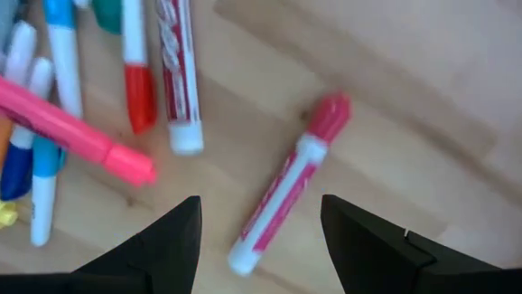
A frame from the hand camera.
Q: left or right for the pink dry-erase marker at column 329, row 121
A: right
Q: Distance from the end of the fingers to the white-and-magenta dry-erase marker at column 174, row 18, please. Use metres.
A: 0.101 m
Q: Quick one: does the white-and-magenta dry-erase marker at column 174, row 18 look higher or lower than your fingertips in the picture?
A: higher
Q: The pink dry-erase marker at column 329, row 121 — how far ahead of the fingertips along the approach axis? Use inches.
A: 2.3 in
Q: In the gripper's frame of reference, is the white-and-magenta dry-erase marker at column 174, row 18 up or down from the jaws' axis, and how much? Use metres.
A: 0.070 m up
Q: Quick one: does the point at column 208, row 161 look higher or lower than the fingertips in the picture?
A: higher
